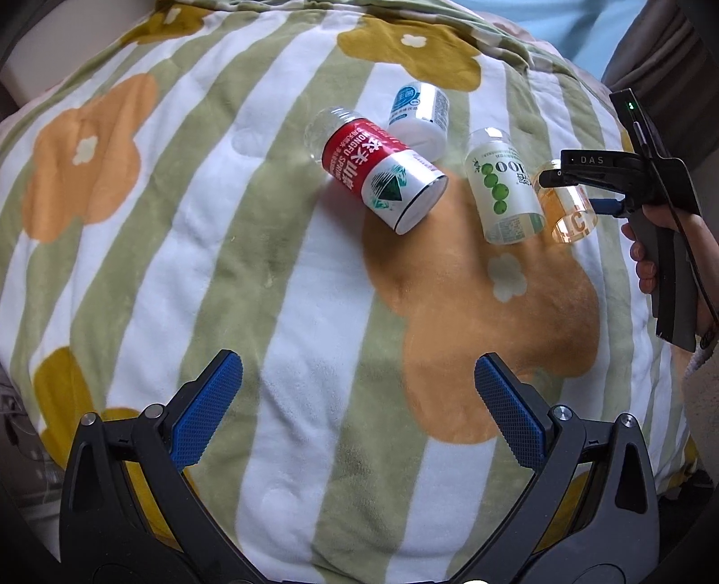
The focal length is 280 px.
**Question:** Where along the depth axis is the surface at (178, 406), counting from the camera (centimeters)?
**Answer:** 7.1 cm

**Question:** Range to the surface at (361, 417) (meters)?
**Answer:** 0.187 m

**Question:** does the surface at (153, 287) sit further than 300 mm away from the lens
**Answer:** No

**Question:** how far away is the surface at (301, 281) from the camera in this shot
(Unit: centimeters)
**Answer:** 21.9 cm

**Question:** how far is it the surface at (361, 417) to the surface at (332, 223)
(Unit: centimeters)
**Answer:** 16.0 cm

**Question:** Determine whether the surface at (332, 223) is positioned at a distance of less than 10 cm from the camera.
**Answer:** No

